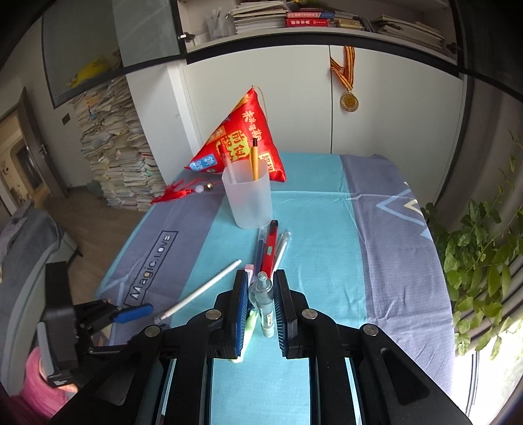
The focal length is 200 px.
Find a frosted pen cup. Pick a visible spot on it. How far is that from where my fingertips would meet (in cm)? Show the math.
Where the fingertips would meet: at (261, 278), depth ~ 12.9 cm
Frosted pen cup: at (249, 198), depth ~ 28.7 cm
Forward = object depth - fingertip depth = 28.7 - 12.9 = 15.8 cm
Right of the fingertips ~ -1.6 cm
Down from the fingertips ~ -7.2 cm
Distance = sqrt(forward**2 + right**2 + down**2) = sqrt(15.8**2 + (-1.6)**2 + (-7.2)**2) = 17.4 cm
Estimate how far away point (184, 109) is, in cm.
64.3
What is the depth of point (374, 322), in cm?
19.4
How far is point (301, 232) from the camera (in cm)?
31.5
